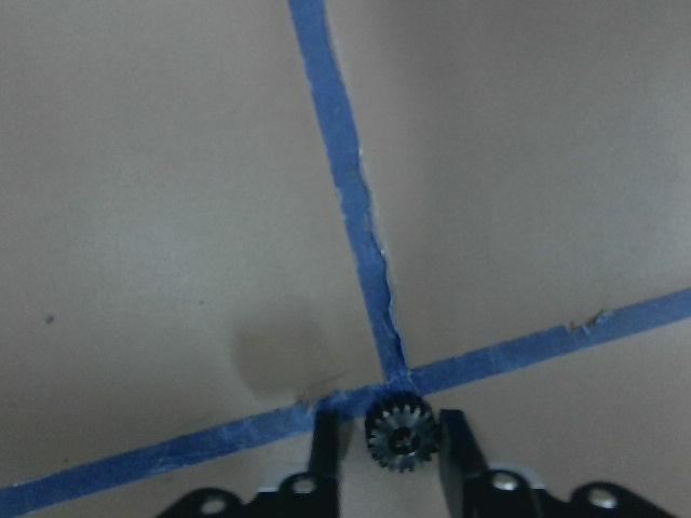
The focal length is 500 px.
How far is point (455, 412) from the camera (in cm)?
15.2
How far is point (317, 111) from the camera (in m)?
0.142
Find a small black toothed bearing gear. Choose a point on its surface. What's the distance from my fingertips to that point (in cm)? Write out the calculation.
Where the fingertips would meet: pixel (387, 440), depth ≈ 16.0 cm
Small black toothed bearing gear: pixel (402, 431), depth ≈ 15.4 cm
Forward = object depth − fingertip depth = 15.4 − 16.0 = -0.6 cm
Right of the fingertips ≈ 0.4 cm
Down from the fingertips ≈ -0.5 cm
Distance = √(forward² + right² + down²) = √((-0.6)² + 0.4² + (-0.5)²) = 0.9 cm
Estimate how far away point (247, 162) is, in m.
0.142
